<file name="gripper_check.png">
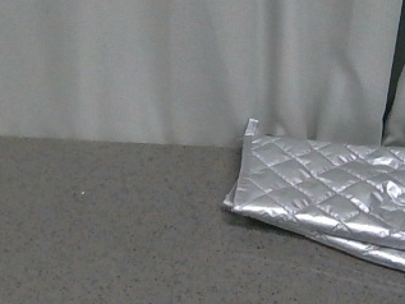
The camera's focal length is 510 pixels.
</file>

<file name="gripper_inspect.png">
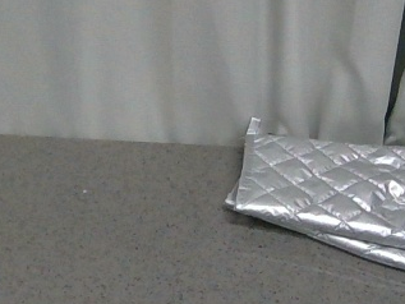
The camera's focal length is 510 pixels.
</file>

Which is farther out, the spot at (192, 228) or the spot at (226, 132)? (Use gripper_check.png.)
spot at (226, 132)
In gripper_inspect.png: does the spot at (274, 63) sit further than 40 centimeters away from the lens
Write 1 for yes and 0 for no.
1
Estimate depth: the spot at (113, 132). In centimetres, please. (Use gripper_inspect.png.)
65.1
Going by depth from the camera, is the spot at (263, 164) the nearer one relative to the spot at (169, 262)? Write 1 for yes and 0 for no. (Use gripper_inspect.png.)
0
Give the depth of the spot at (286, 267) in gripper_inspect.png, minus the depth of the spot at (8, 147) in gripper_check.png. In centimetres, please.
-13.4
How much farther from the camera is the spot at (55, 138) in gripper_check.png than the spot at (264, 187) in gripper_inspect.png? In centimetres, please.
12.0
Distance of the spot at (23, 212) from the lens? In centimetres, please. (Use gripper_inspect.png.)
51.7
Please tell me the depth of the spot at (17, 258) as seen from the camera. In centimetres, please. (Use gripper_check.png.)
46.5
